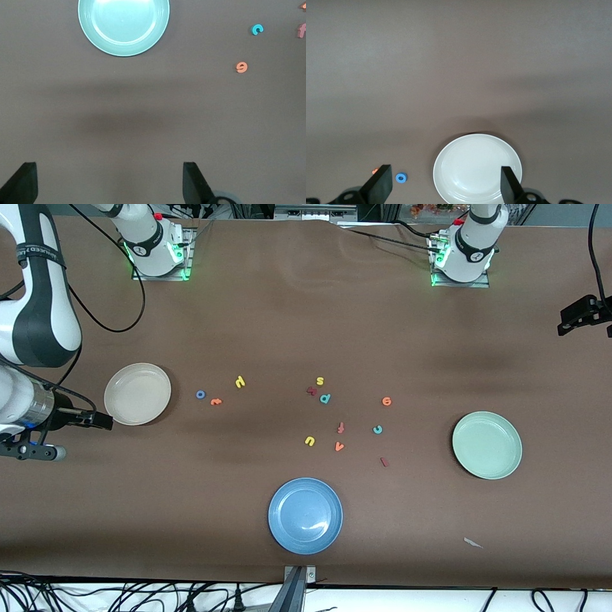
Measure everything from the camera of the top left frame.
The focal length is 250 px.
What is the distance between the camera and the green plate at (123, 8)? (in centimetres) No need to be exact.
about 55 centimeters
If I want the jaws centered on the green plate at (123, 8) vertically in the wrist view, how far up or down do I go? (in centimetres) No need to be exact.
up 17 centimeters
